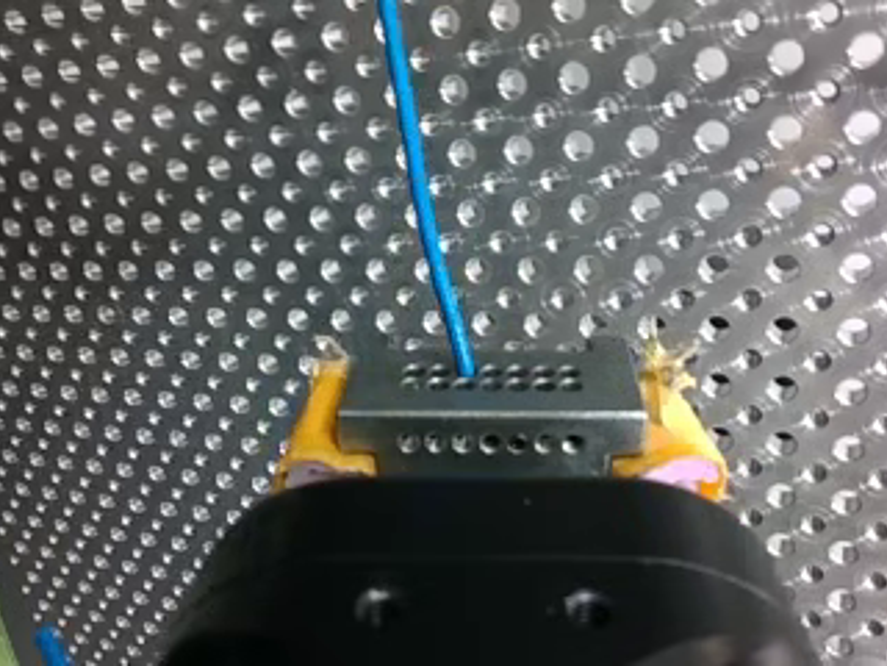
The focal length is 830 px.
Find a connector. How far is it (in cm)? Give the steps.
Location: (486, 425)
Edge pixels: (336, 425), (640, 403)
Apparent size = sqrt((640 - 336)**2 + (425 - 403)**2) = 305 px
Real size ~ 4.3 cm
Depth = focal length * real size / apparent size = 830 * 4.3 / 305 = 11.7 cm
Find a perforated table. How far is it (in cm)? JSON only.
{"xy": [844, 220], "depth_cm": 24.3}
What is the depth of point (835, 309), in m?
0.255
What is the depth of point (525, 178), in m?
0.274
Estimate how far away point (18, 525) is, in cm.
46.1
